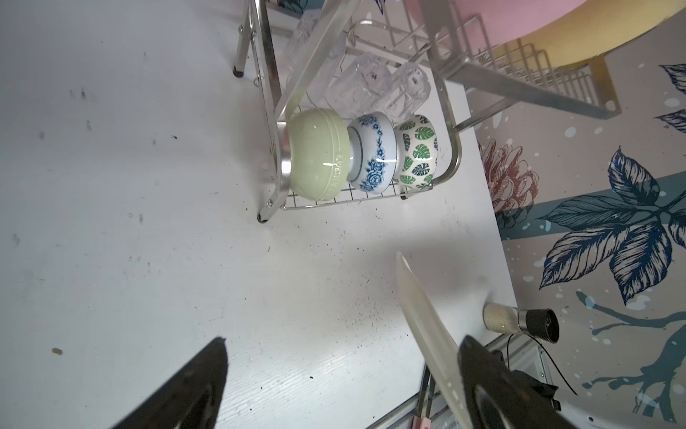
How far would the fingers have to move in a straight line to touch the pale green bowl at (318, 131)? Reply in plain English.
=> Measured from the fingertips, the pale green bowl at (318, 131) is 8.8 inches away.
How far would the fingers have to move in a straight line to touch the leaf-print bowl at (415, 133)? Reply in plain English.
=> Measured from the fingertips, the leaf-print bowl at (415, 133) is 13.5 inches away.
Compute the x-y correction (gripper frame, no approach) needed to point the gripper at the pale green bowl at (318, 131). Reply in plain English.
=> The in-plane displacement from the gripper axis to the pale green bowl at (318, 131) amounts to 0.9 inches left and 1.5 inches up.
